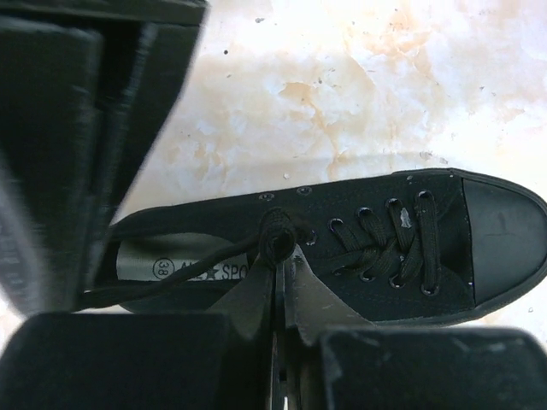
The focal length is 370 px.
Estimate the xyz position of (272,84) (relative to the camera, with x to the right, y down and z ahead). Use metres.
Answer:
(-0.001, -0.080, 0.247)

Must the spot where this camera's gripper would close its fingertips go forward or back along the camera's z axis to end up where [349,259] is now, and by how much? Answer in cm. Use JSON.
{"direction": "forward", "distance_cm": 3.2}

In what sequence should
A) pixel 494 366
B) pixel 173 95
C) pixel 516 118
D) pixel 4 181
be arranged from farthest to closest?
pixel 516 118 > pixel 173 95 > pixel 4 181 > pixel 494 366

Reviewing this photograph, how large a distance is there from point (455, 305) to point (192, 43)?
0.585ft

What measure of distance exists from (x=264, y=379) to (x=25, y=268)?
0.065m

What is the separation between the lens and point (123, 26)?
0.067 meters

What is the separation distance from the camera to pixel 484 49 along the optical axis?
240mm

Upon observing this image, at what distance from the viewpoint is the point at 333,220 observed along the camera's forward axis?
18.8cm

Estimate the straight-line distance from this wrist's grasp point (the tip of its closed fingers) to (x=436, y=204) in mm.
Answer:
91

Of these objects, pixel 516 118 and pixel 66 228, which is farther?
pixel 516 118

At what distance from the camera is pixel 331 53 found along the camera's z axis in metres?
0.247

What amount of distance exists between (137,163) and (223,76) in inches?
6.94

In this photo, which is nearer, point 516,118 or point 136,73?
point 136,73

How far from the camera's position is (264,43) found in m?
0.251

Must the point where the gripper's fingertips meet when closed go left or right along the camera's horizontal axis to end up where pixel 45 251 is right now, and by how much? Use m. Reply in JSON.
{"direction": "left", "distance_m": 0.053}

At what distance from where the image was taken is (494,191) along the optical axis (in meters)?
0.188

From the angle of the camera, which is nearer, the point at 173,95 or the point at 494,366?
the point at 494,366

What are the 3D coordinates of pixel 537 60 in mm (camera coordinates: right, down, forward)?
(174, -96, 237)

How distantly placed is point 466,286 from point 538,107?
0.138m

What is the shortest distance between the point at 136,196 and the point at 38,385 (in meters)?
0.227

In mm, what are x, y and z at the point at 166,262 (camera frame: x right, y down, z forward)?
(-57, 30, 197)

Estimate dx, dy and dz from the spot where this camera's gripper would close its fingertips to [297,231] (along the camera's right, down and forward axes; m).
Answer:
(0.009, -0.006, 0.034)

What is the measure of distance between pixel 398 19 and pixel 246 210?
17.1cm

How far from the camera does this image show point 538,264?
18.1cm

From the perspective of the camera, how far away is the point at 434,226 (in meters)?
0.184

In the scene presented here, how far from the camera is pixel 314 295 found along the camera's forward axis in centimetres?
9.5

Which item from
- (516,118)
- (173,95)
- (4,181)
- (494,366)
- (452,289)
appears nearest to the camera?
(494,366)
